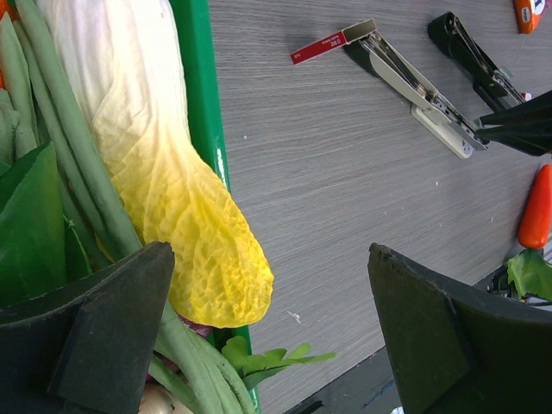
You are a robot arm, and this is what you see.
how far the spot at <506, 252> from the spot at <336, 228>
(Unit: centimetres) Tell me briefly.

About 44 cm apart.

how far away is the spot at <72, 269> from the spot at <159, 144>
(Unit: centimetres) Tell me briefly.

Somewhere around 8 cm.

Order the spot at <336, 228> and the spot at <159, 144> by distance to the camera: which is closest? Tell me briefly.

the spot at <159, 144>

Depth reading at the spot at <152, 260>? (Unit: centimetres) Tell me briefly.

Looks like 12 cm.

